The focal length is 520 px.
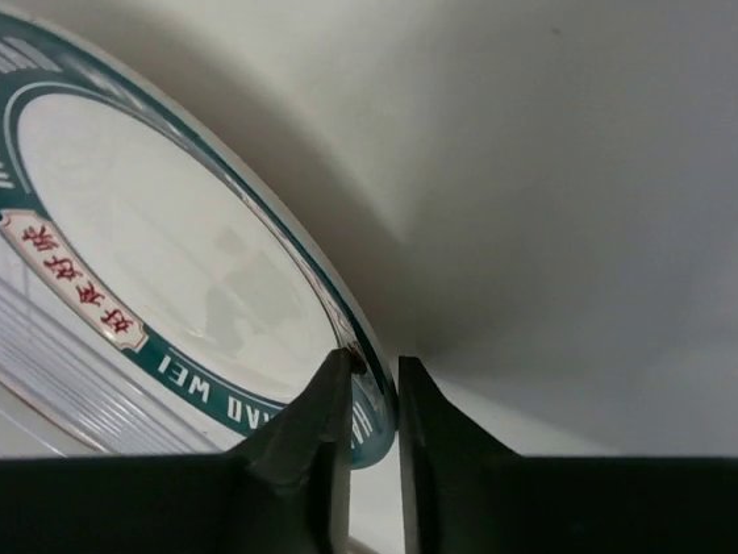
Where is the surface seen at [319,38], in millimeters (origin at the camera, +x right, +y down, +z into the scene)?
(-9, -42, 92)

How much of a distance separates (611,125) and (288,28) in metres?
0.058

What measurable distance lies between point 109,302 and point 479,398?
0.165 metres

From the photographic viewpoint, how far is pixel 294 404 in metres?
0.102

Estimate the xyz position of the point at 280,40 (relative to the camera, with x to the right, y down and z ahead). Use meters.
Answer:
(-0.016, -0.044, 0.096)

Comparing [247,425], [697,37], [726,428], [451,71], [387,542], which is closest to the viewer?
[697,37]

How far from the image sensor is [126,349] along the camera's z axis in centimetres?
23.5

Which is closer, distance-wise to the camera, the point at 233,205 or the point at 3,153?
the point at 233,205

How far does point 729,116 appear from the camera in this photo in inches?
2.63

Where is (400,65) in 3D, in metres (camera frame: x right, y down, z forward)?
(0.005, -0.035, 0.087)

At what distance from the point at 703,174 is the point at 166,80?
0.111 metres

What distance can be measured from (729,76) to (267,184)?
3.76 inches

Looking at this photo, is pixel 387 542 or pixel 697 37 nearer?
pixel 697 37

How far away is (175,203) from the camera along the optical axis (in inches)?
6.15

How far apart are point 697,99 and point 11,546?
84 mm

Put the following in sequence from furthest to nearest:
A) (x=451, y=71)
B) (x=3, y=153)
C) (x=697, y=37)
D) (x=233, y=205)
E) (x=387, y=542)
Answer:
1. (x=387, y=542)
2. (x=3, y=153)
3. (x=233, y=205)
4. (x=451, y=71)
5. (x=697, y=37)

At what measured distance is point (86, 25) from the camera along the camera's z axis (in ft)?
0.405

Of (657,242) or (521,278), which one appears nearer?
(657,242)

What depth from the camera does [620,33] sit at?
6.7 cm

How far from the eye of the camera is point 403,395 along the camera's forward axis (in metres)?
0.118

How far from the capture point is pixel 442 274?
0.386 ft

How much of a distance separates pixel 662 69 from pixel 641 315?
0.047m

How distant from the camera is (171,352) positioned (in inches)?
9.10
